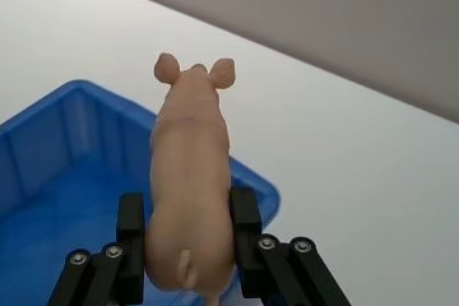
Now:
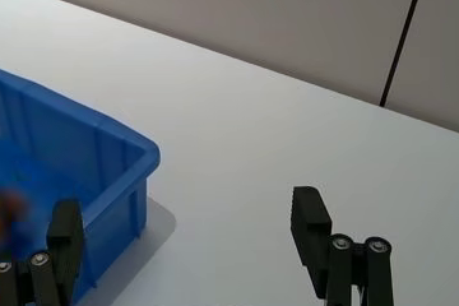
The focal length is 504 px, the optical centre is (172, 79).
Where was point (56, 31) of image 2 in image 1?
[139, 30]
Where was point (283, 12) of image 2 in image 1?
[396, 28]
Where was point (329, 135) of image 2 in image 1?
[446, 172]
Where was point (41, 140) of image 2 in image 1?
[137, 163]
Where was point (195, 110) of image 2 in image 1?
[294, 131]
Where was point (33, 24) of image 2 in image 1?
[114, 22]
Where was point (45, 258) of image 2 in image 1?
on the gripper
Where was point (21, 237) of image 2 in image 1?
hidden
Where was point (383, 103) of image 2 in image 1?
out of view
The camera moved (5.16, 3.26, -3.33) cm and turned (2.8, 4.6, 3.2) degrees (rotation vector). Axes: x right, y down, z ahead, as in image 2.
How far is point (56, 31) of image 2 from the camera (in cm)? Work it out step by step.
In image 1: (139, 30)
Lens distortion: small
With the camera's turn undone = (139, 30) rotated by (-2.8, -4.6, -3.2) degrees = (96, 58)
Disparity in x = 96 - 56 = 40 px
Pixels from centre = 96 - 172 = -76 px
Depth = (focal length * move right - pixels from centre * move ahead) / disparity = (504 * 5.16 - (-76) * (-3.33)) / 40 = (2600.64 - 253.08) / 40 = 2347.56 / 40 = 58.7 cm
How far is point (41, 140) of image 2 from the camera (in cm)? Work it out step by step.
In image 1: (137, 163)
Lens distortion: small
With the camera's turn undone = (137, 163) rotated by (-2.8, -4.6, -3.2) degrees = (101, 192)
Disparity in x = 101 - 41 = 60 px
Pixels from centre = 101 - 172 = -71 px
Depth = (focal length * move right - pixels from centre * move ahead) / disparity = (504 * 5.16 - (-71) * (-3.33)) / 60 = (2600.64 - 236.43) / 60 = 2364.21 / 60 = 39.4 cm
